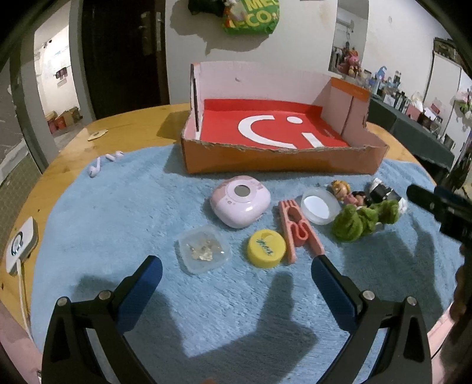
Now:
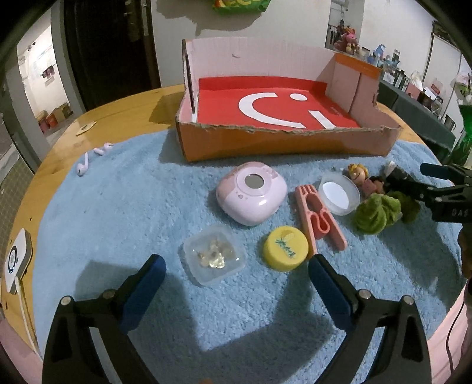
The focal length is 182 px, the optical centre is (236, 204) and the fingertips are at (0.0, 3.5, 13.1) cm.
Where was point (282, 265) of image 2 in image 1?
[261, 261]
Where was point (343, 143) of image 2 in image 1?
[329, 162]
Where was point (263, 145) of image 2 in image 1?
[255, 162]
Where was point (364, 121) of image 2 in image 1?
[353, 142]
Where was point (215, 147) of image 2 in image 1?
[212, 162]
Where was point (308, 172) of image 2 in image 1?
[293, 187]
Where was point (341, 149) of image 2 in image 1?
[327, 167]
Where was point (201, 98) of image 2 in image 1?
[205, 117]
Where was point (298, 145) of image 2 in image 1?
[287, 163]
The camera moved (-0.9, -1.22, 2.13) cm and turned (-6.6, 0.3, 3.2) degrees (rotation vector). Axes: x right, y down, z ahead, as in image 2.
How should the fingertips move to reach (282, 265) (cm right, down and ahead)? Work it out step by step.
In image 1: (261, 261)
Lens distortion: small
Corrected for the turn = (261, 261) rotated by (6.6, -0.3, -3.2) degrees = (262, 237)
Shift in y = 237 - 265 = -28 px
Pixels from centre = 237 - 204 = 33 px
Depth = (focal length * move down - pixels from centre * move ahead) / shift = (182 * (-1.22) - 33 * 2.13) / (-28) = (-222.04 - 70.29) / (-28) = -292.33 / (-28) = 10.4 cm
Right of the camera ~ 2.8 cm
Down from the camera ~ 3.7 cm
From the fingertips = (right, down, depth) - fingertips = (2.8, 3.7, 10.4) - (0.0, 3.5, 13.1) = (2.8, 0.2, -2.7) cm
Would closing now pinch that exact spot? maybe
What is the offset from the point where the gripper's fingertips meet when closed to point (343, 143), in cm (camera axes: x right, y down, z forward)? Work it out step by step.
In image 1: (329, 162)
Lens distortion: too large to triangulate
Estimated depth ~ 14.5 cm
Right of the camera ~ 10.3 cm
Down from the camera ~ -5.9 cm
From the fingertips = (right, down, depth) - fingertips = (10.3, -5.9, 14.5) - (0.0, 3.5, 13.1) = (10.3, -9.4, 1.4) cm
Would closing now pinch that exact spot? no
